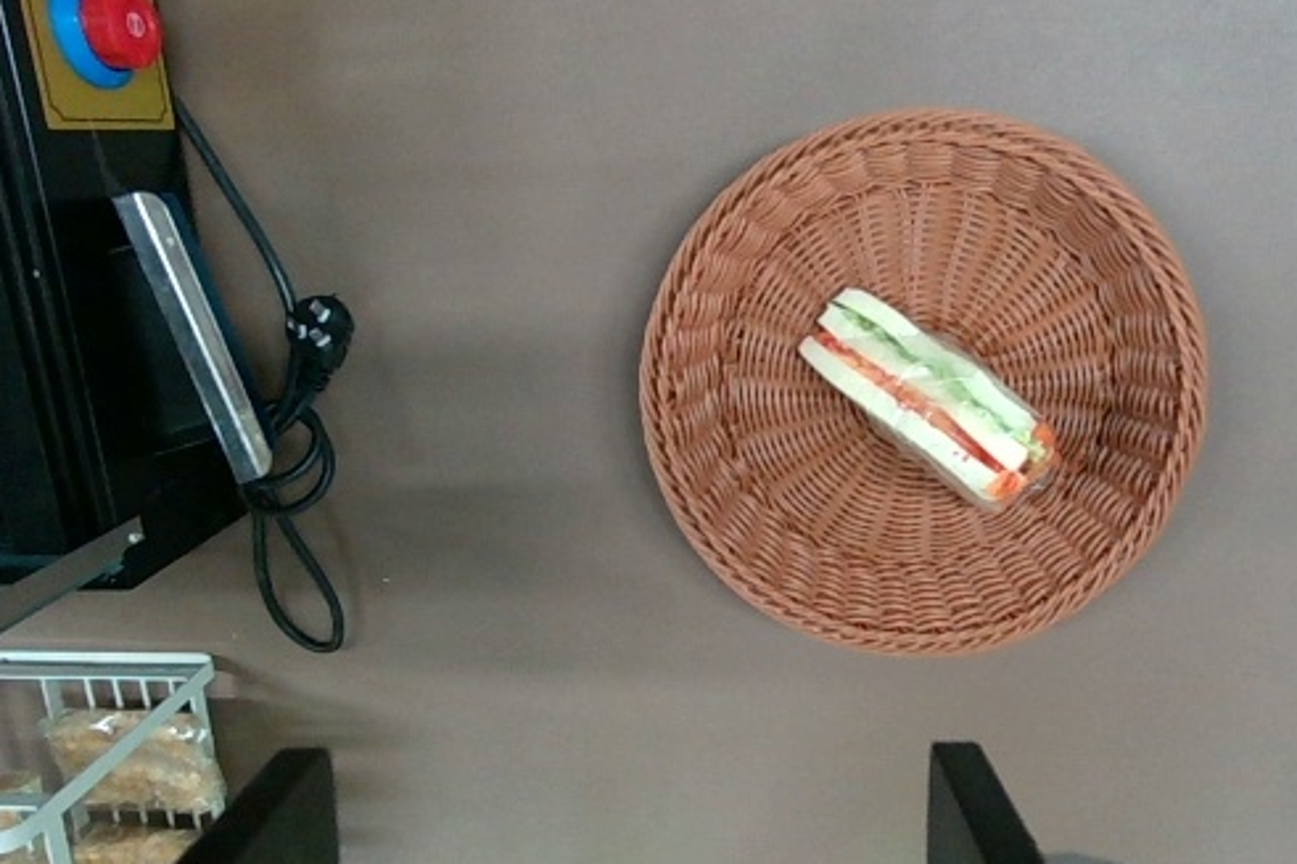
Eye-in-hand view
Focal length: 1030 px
which is smaller irl, the basket at (976, 223) or the triangular white-bread sandwich at (923, 389) the triangular white-bread sandwich
Which way in the image, up or down, should the robot move the triangular white-bread sandwich at (923, 389) to put it at the basket at (976, 223)? up
